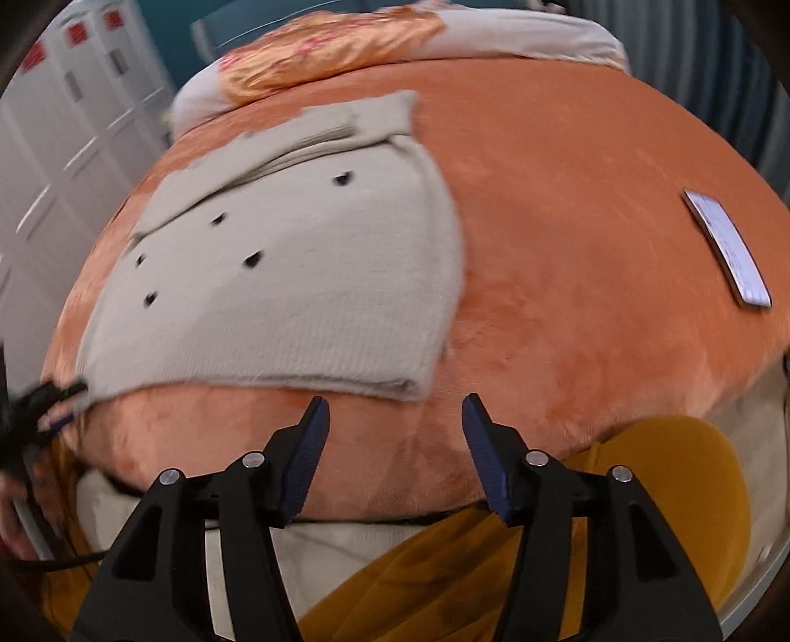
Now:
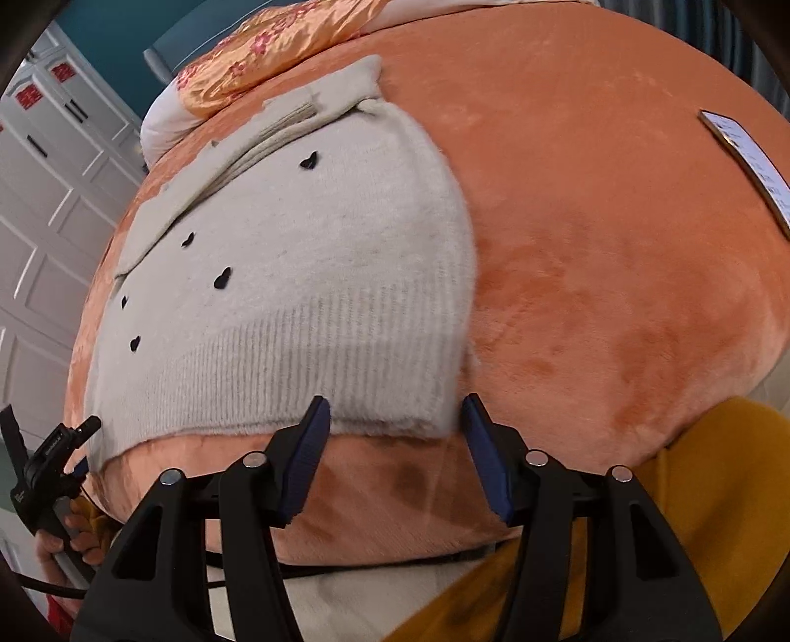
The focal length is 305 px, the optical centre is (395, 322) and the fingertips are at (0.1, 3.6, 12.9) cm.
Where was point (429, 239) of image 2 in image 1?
[431, 262]
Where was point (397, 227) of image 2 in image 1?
[408, 249]
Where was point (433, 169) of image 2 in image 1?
[443, 210]
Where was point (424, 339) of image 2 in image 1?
[417, 332]
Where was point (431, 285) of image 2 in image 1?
[428, 295]
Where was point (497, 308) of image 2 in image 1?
[472, 320]
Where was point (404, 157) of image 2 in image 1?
[422, 194]
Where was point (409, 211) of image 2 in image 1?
[419, 239]
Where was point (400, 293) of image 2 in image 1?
[404, 297]
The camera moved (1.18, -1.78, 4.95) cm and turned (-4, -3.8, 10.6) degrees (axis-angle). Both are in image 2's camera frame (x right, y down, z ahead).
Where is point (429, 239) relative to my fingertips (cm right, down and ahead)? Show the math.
Match in image 1: (431, 262)
Lens distortion: small
Without the rotation = (431, 262) rotated by (4, 3.8, -10.6) degrees = (438, 231)
Shift in x = 438 - 429 = 9 px, too small to triangulate
Estimated depth ≈ 15.4 cm
Right of the camera ≈ 1.8 cm
Down from the camera ≈ -4.4 cm
From the fingertips = (right, down, depth) - fingertips = (1.8, -4.4, 15.4) - (0.1, 3.6, 12.9) = (1.7, -8.0, 2.5) cm
Between the fingers? no
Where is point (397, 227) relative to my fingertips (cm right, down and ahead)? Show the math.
Match in image 1: (408, 249)
Lens distortion: small
Without the rotation = (408, 249) rotated by (4, 3.8, -10.6) degrees = (413, 223)
Shift in x = 413 - 397 = 16 px
Pixels from centre = 413 - 395 = 18 px
Depth = (focal length · move right - pixels from centre · move ahead) / shift = (305 · 1.18 - 18 · 4.95) / 16 = (359.9 - 89.1) / 16 = 270.8 / 16 = 16.9 cm
Right of the camera ≈ 0.2 cm
Down from the camera ≈ -5.5 cm
From the fingertips = (right, down, depth) - fingertips = (0.2, -5.5, 16.9) - (0.1, 3.6, 12.9) = (0.1, -9.1, 4.0) cm
Between the fingers? no
